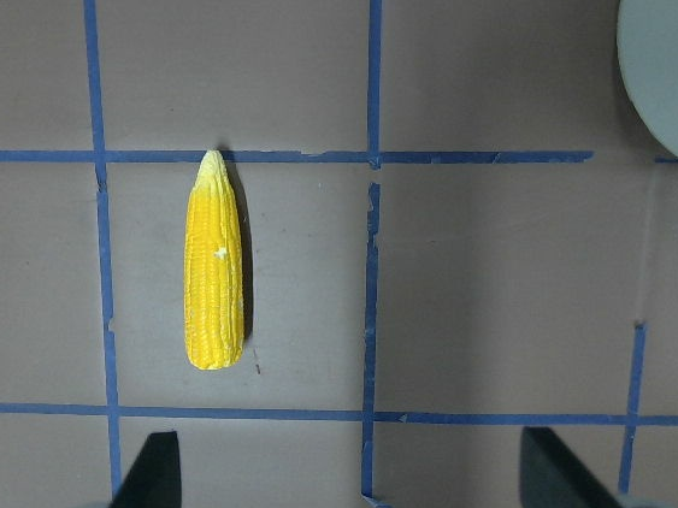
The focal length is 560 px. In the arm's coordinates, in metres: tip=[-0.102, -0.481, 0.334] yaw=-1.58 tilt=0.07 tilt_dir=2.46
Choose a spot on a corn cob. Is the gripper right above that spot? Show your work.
Corn cob: pixel (214, 328)
Where the gripper would land: (332, 247)
Gap right in the picture ≈ -0.099 m
Gap up in the picture ≈ -0.063 m
Picture right, in the arm's axes = (cos(yaw), sin(yaw)) = (cos(-1.58), sin(-1.58)) = (-0.009, -1.000)
Picture up, in the arm's axes = (-sin(yaw), cos(yaw)) = (1.000, -0.009)
Move = gap right × picture right + gap up × picture up = -0.099 × (-0.009, -1.000) + (-0.063) × (1.000, -0.009) = (-0.062, 0.100) m
Target = tip + move = (-0.102, -0.481) + (-0.062, 0.100) = (-0.164, -0.381) m
Distance to move = √((-0.062)² + 0.100²) = 0.118 m
Lined up (within 0.02 m)? 0.118 ≥ 0.02, so no
